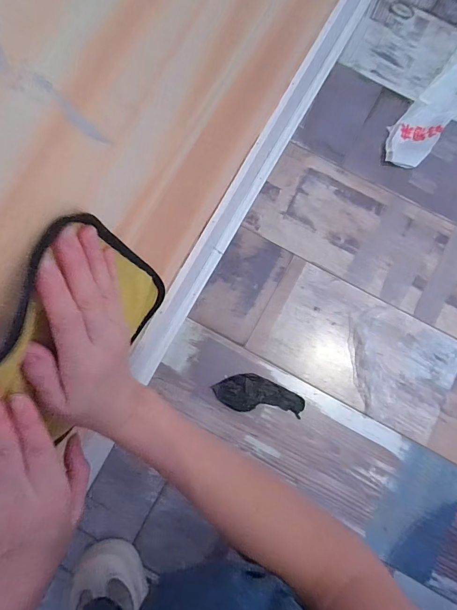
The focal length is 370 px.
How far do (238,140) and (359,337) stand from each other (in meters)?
0.34

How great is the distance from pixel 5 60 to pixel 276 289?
48.9 cm

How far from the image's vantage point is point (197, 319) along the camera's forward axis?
58.0 centimetres

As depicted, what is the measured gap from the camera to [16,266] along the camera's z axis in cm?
19.7

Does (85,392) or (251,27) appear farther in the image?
(251,27)

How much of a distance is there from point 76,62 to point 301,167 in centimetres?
50.4

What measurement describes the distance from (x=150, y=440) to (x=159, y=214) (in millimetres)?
200

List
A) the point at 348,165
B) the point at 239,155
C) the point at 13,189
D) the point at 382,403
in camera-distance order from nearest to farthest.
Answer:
1. the point at 13,189
2. the point at 239,155
3. the point at 382,403
4. the point at 348,165

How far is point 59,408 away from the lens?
0.26 m

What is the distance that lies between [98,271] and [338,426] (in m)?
0.45

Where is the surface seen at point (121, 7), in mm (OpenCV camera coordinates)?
(-51, -143, 177)

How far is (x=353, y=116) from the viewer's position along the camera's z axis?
634mm

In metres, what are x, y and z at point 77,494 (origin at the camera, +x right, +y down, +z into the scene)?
(-0.119, 0.150, 0.290)

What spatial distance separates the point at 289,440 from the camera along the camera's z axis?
0.56 m

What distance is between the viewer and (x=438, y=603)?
0.52 m

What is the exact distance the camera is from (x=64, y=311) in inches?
8.97

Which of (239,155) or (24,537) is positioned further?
(239,155)

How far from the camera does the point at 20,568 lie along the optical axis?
0.831ft

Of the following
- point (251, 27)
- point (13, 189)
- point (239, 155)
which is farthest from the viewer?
point (239, 155)

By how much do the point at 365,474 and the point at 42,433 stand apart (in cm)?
47.7

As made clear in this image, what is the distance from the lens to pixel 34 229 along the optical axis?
19.5cm

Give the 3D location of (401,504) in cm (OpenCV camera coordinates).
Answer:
(25.5, 29.3, 54.1)

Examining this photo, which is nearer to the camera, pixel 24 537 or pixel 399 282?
pixel 24 537
